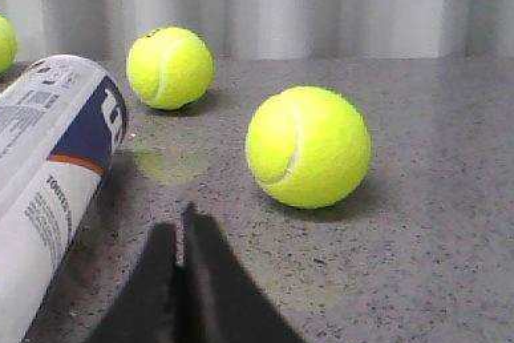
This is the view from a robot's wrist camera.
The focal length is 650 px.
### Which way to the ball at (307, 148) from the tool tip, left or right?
right

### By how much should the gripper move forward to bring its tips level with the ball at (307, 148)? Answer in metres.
0.204

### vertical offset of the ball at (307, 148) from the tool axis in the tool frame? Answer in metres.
down by 0.075

